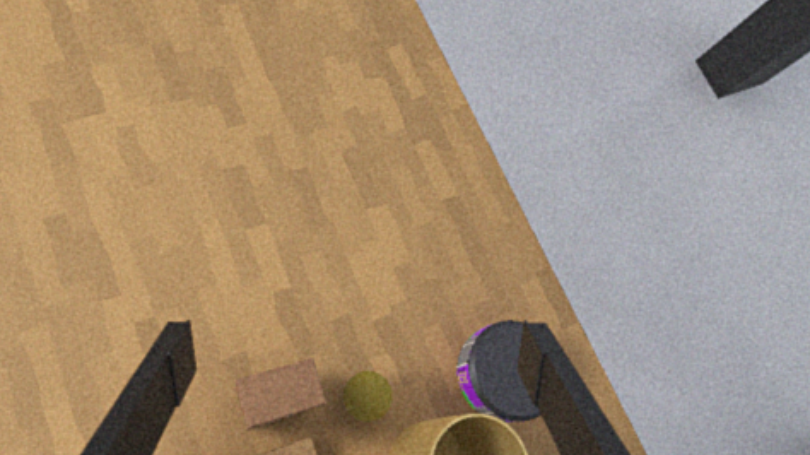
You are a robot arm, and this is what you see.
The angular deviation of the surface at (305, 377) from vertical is 90 deg.
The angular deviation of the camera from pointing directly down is 27 deg.
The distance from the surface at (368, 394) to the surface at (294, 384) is 85 millimeters.
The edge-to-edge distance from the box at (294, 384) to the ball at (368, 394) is 26 millimeters.
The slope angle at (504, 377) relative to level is 0 deg.
